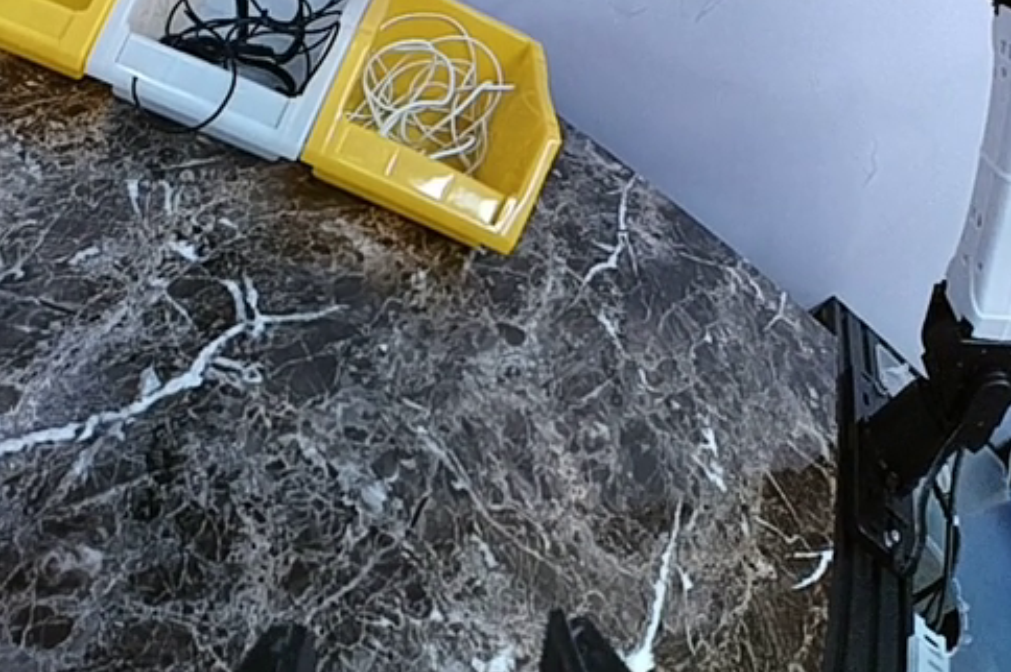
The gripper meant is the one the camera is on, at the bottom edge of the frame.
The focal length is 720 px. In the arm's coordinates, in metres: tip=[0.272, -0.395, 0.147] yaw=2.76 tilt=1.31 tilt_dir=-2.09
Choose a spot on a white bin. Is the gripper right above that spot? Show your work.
White bin: at (270, 124)
Where the gripper would land: below the picture
Error right in the picture ≈ -0.039 m
Error up in the picture ≈ 0.273 m
Picture right, in the arm's axes = (cos(yaw), sin(yaw)) = (cos(2.76), sin(2.76)) = (-0.928, 0.372)
Picture up, in the arm's axes = (-sin(yaw), cos(yaw)) = (-0.372, -0.928)
Move = error right × picture right + error up × picture up = -0.039 × (-0.928, 0.372) + 0.273 × (-0.372, -0.928) = (-0.065, -0.268) m
Target = tip + move = (0.272, -0.395) + (-0.065, -0.268) = (0.207, -0.663) m
Length of the move = √((-0.065)² + (-0.268)²) = 0.276 m
Lined up (within 0.02 m)? 0.276 ≥ 0.02, so no
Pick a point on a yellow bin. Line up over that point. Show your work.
Yellow bin: at (483, 207)
Where the gripper would land: below the picture
Error right in the picture ≈ 0.078 m
Error up in the picture ≈ 0.265 m
Picture right, in the arm's axes = (cos(yaw), sin(yaw)) = (cos(2.76), sin(2.76)) = (-0.928, 0.372)
Picture up, in the arm's axes = (-sin(yaw), cos(yaw)) = (-0.372, -0.928)
Move = error right × picture right + error up × picture up = 0.078 × (-0.928, 0.372) + 0.265 × (-0.372, -0.928) = (-0.171, -0.217) m
Target = tip + move = (0.272, -0.395) + (-0.171, -0.217) = (0.101, -0.612) m
Length of the move = √((-0.171)² + (-0.217)²) = 0.276 m
Lined up before moving (within 0.02 m)? 0.276 ≥ 0.02, so no
